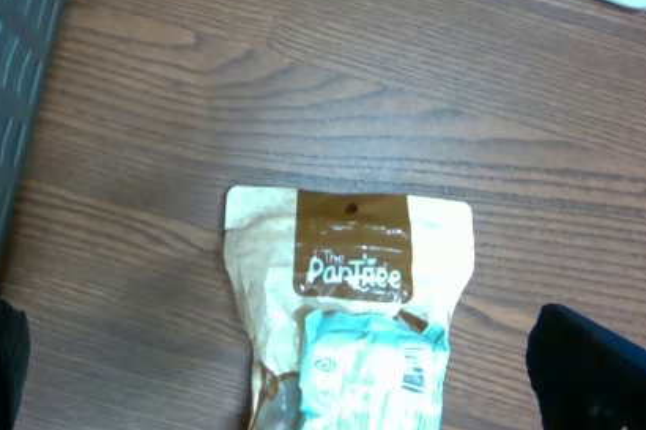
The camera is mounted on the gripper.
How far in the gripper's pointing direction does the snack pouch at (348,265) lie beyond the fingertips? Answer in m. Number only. 0.166
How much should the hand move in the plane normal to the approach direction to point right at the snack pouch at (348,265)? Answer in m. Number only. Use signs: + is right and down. 0.047, 0.118
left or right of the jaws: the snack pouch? right
